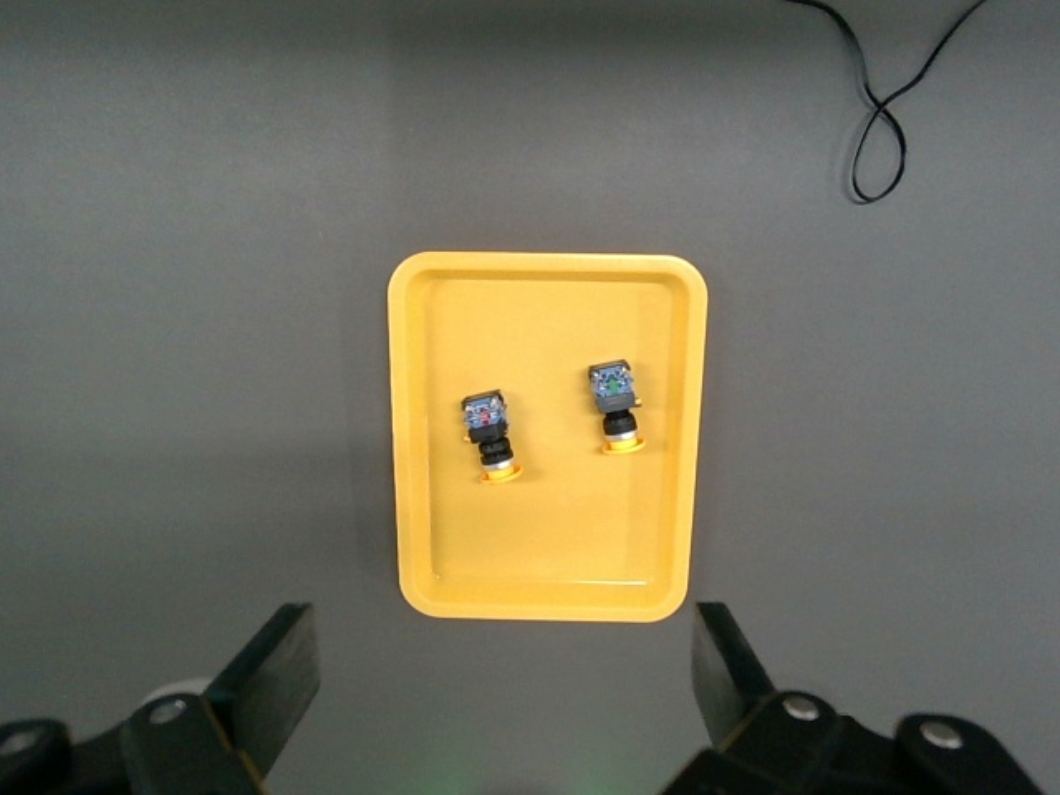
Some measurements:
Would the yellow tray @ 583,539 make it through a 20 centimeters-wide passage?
No.
